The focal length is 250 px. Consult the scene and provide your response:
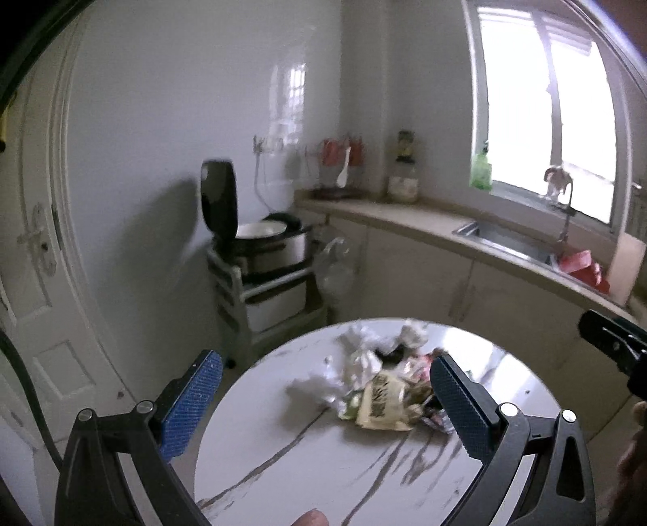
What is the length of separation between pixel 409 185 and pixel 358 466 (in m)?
1.290

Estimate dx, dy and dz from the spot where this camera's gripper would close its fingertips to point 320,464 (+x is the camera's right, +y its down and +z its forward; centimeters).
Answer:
(0.0, 16.6, 8.9)

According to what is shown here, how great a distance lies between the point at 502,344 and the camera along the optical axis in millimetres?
702

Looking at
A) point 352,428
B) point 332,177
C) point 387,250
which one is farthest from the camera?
point 332,177

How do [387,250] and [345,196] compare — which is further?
[345,196]

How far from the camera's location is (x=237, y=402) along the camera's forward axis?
28.9 centimetres

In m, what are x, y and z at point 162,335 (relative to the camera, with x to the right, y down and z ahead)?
(-0.725, 0.274, 0.990)

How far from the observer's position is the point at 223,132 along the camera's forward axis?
90.8 centimetres

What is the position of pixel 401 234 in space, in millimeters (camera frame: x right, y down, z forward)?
(294, -150, 892)

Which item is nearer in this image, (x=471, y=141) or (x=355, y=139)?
(x=471, y=141)

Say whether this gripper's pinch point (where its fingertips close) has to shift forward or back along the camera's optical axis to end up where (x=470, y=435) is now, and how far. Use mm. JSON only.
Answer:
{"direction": "back", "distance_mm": 67}

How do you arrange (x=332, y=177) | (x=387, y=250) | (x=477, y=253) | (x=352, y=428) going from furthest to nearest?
1. (x=332, y=177)
2. (x=387, y=250)
3. (x=477, y=253)
4. (x=352, y=428)

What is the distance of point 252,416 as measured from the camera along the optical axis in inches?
10.69

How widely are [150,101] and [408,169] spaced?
1.304m

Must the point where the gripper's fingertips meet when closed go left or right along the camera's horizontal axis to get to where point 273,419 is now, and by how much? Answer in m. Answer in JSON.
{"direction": "left", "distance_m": 0.056}

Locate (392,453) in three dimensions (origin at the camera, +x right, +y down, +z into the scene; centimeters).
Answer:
(8.0, 19.9, 22.8)

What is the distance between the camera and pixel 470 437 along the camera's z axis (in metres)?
0.063

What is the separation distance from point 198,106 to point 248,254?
663 millimetres

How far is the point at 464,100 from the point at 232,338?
1645 mm

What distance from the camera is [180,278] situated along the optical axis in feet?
3.268

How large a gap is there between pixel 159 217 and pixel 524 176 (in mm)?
1701

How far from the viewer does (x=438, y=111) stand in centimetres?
103.6

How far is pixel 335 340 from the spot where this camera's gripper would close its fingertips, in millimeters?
290

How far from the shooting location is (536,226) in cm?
87.5

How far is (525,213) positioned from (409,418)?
1175mm

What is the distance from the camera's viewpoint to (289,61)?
0.956 meters

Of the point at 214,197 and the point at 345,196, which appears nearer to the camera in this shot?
the point at 214,197
